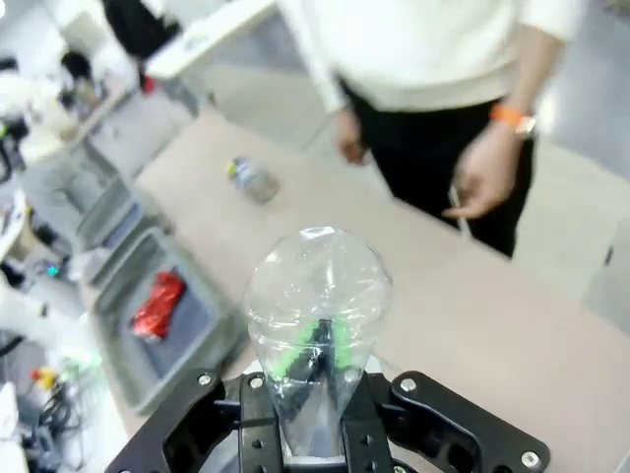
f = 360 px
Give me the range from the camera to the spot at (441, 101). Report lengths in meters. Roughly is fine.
0.47 meters.
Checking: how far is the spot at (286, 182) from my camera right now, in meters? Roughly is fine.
About 0.65 meters.
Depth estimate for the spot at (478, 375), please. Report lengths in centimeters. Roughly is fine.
Approximately 35 centimeters.
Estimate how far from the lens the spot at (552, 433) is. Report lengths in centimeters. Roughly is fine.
Around 28 centimeters.
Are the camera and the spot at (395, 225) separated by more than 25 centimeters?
Yes
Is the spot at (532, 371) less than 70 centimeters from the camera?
Yes
